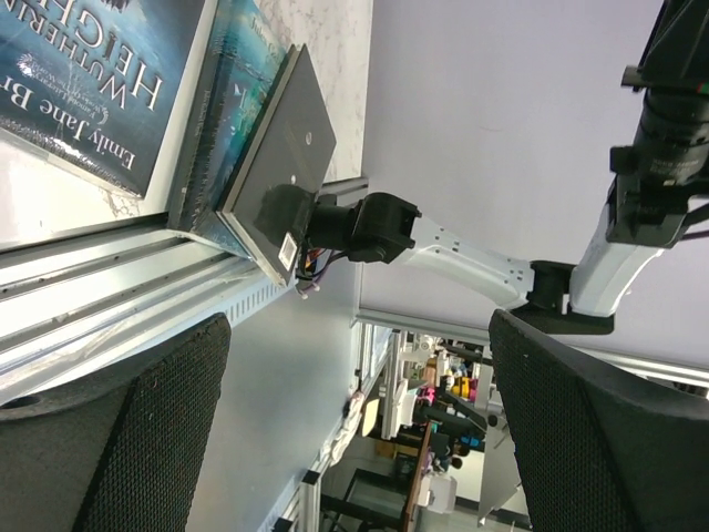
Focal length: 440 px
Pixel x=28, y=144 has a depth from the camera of 9 in.
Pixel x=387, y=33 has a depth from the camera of 32 in.
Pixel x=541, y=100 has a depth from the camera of 30 in.
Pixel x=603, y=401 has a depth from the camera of 3 in.
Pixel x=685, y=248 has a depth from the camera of 29 in.
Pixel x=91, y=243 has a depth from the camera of 11 in.
